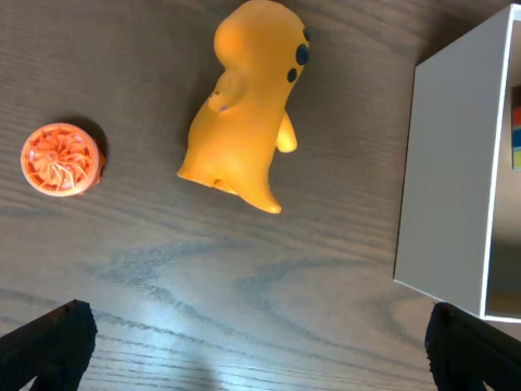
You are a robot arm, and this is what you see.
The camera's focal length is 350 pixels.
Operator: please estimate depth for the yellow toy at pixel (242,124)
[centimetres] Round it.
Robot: Roughly 22cm
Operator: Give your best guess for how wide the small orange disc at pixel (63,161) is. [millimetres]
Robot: Roughly 52mm
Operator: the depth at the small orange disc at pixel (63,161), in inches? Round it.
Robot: Roughly 10in
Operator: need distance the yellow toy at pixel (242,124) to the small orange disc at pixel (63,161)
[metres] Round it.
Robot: Roughly 0.13m
